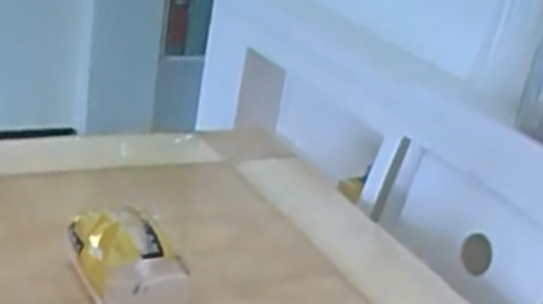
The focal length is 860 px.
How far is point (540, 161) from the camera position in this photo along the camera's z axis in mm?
1092

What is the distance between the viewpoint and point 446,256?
1196 mm

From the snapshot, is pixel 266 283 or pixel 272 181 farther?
pixel 272 181

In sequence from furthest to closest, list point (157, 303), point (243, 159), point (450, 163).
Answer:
point (243, 159) > point (450, 163) > point (157, 303)

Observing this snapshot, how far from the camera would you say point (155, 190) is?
1219mm

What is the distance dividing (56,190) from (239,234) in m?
0.281

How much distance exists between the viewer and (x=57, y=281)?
0.923 metres

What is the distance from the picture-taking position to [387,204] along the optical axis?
1.337 meters

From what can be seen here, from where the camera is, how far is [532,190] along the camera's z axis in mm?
1100

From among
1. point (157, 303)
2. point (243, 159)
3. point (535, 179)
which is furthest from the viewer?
point (243, 159)

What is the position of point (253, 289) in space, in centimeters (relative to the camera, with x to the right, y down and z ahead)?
(-2.0, 15.5, 96.7)

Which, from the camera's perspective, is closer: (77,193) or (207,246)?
(207,246)

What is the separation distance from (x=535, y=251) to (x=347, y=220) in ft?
0.873

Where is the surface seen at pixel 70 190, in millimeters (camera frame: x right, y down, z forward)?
(-271, 52, 1148)

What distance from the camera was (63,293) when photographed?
0.903 metres

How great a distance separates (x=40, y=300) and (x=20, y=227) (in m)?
0.181

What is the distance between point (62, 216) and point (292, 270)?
0.300m

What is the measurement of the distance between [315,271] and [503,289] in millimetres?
252

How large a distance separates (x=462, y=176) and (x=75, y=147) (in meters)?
0.603

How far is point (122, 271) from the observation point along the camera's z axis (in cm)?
85.5

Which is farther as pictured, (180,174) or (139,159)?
(139,159)

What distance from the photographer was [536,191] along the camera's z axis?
43.10 inches

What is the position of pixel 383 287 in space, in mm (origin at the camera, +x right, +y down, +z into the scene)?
(139, 169, 1081)
